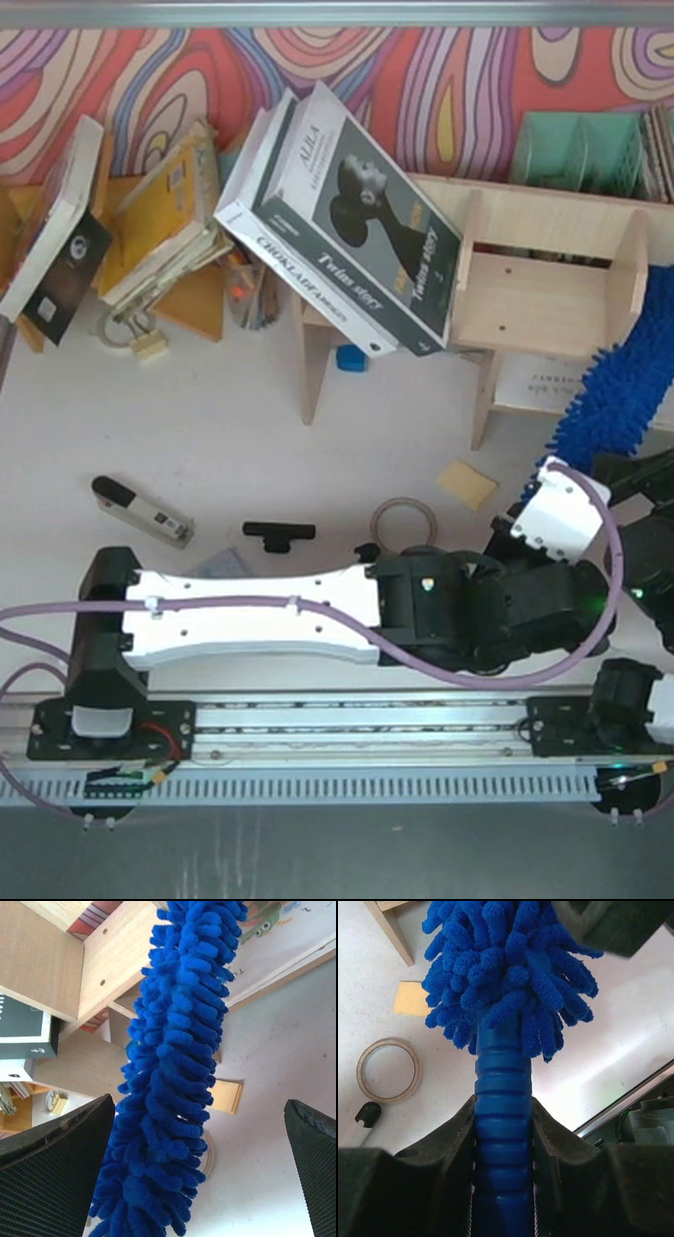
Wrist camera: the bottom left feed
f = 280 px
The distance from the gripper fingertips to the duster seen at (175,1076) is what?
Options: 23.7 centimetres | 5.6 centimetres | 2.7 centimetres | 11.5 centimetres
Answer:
2.7 centimetres
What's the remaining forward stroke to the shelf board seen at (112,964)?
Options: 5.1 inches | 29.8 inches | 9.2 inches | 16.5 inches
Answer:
9.2 inches
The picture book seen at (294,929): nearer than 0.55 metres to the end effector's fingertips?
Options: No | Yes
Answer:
Yes
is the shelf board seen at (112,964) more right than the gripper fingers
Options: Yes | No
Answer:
No
